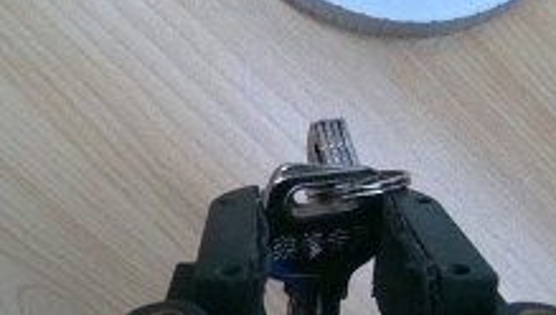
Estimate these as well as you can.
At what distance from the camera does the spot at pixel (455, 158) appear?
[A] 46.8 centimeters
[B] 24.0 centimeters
B

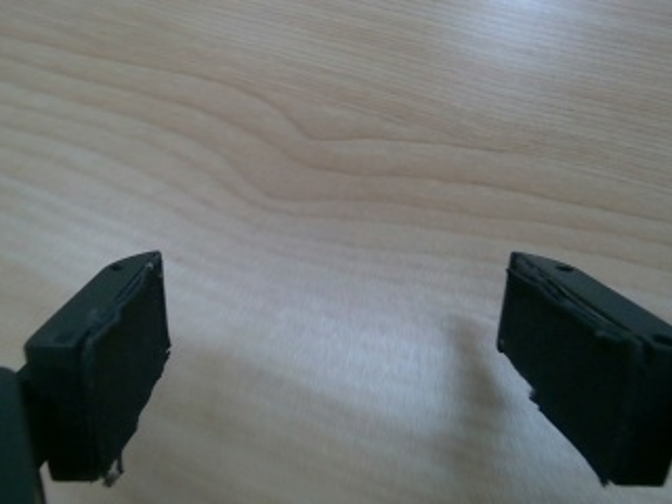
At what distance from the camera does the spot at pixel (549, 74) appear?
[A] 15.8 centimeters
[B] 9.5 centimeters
A

